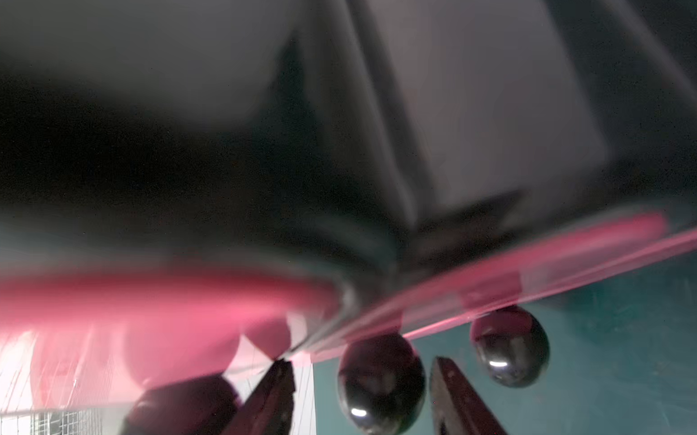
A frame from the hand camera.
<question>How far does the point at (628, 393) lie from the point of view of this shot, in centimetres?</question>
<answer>12 centimetres.</answer>
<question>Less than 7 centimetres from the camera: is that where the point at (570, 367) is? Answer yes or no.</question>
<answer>No.</answer>
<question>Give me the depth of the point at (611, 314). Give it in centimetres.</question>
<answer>12 centimetres.</answer>
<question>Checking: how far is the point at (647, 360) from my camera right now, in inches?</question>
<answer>4 inches.</answer>
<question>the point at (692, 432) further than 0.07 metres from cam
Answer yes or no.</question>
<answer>Yes.</answer>
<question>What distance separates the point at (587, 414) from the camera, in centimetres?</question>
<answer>13 centimetres.</answer>
